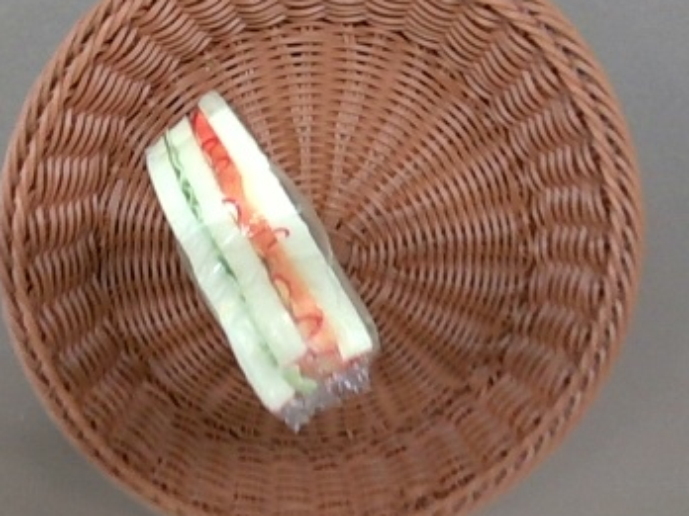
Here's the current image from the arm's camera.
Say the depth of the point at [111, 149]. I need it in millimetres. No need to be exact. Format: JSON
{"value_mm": 369}
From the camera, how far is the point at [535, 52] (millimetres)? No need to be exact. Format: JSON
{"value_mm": 341}
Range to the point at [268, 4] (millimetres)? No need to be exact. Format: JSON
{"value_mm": 353}
